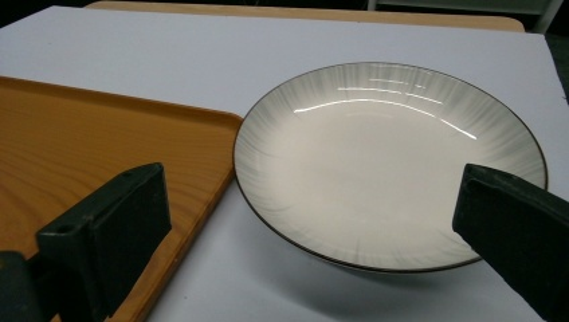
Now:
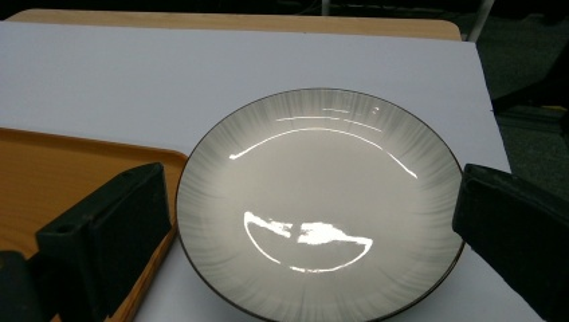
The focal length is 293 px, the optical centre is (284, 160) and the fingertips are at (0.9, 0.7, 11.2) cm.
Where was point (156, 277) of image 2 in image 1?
[211, 216]
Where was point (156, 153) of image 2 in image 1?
[211, 115]
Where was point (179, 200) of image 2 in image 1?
[237, 150]
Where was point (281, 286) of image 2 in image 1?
[336, 236]
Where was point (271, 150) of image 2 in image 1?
[325, 118]
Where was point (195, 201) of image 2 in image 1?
[251, 156]
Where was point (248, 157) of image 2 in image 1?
[302, 122]
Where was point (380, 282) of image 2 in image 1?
[440, 243]
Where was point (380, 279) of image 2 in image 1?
[439, 241]
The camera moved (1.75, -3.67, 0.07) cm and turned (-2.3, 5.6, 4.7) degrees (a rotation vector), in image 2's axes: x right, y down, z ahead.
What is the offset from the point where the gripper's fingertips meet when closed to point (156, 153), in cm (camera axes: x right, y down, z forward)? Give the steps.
Same point in image 1: (211, 115)
Lens distortion: small
Corrected for the turn = (211, 115) rotated by (2.3, -5.6, -4.7) degrees = (175, 109)
Shift in y = 109 - 153 = -44 px
Pixels from centre = 109 - 160 = -51 px
Depth = (focal length * move down - pixels from centre * move ahead) / shift = (293 * (-3.67) - (-51) * 0.07) / (-44) = (-1075.31 - (-3.57)) / (-44) = -1071.74 / (-44) = 24.4 cm
Right of the camera = (x - centre x) * depth / focal length = (156 - 284) * 24.4 / 293 = -10.7 cm
Down from the camera = (y - centre y) * depth / focal length = (153 - 160) * 24.4 / 293 = -0.6 cm
Offset = (right, down, depth) - fingertips = (-10.7, -0.6, 24.4) - (0.9, 0.7, 11.2) = (-11.6, -1.3, 13.2) cm
Between the fingers? no
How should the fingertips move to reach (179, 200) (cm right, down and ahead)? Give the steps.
Same point in image 1: (237, 150)
Lens distortion: small
Corrected for the turn = (237, 150) rotated by (2.3, -5.6, -4.7) degrees = (206, 143)
Shift in y = 143 - 200 = -57 px
Pixels from centre = 143 - 160 = -17 px
Depth = (focal length * move down - pixels from centre * move ahead) / shift = (293 * (-3.67) - (-17) * 0.07) / (-57) = (-1075.31 - (-1.19)) / (-57) = -1074.12 / (-57) = 18.8 cm
Right of the camera = (x - centre x) * depth / focal length = (179 - 284) * 18.8 / 293 = -6.7 cm
Down from the camera = (y - centre y) * depth / focal length = (200 - 160) * 18.8 / 293 = 2.6 cm
Offset = (right, down, depth) - fingertips = (-6.7, 2.6, 18.8) - (0.9, 0.7, 11.2) = (-7.6, 1.9, 7.6) cm
Between the fingers? no
